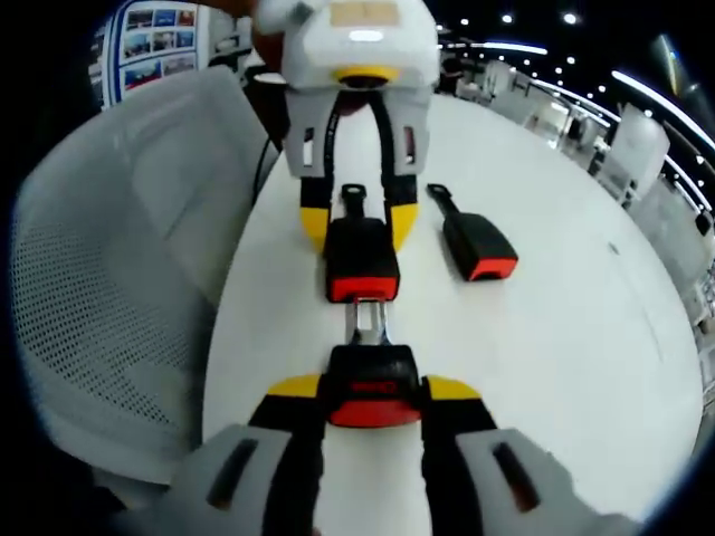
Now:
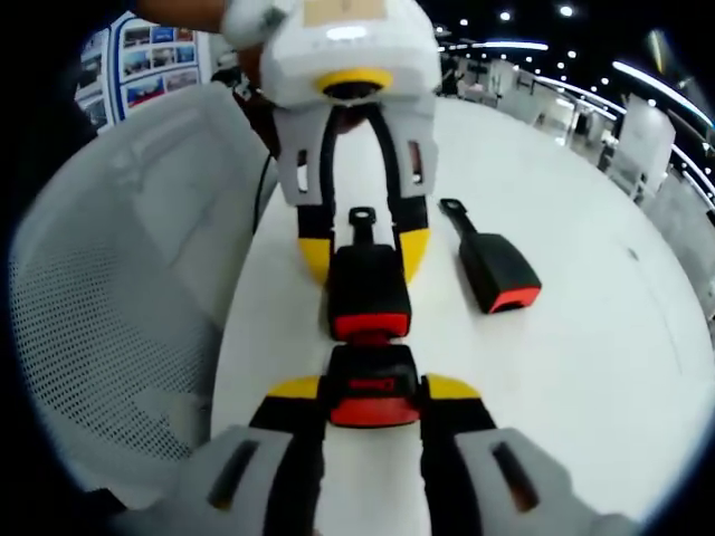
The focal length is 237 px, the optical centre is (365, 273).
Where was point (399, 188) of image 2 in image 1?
[393, 166]
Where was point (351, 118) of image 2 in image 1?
[354, 103]
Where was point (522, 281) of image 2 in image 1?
[500, 253]
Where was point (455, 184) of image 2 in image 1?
[442, 172]
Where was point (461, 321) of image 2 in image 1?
[444, 288]
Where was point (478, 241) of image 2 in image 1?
[461, 218]
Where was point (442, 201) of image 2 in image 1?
[429, 186]
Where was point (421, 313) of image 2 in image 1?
[408, 280]
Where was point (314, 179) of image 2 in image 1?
[318, 154]
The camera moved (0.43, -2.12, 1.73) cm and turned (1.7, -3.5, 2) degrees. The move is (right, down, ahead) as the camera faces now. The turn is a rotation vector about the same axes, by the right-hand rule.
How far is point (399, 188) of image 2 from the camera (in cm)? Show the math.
In image 1: (393, 166)
Lens distortion: too large to triangulate
Depth by eye ≈ 14.0 cm
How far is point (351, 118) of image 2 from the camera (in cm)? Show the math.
In image 1: (354, 103)
Lens distortion: too large to triangulate
Depth by eye ≈ 13.4 cm
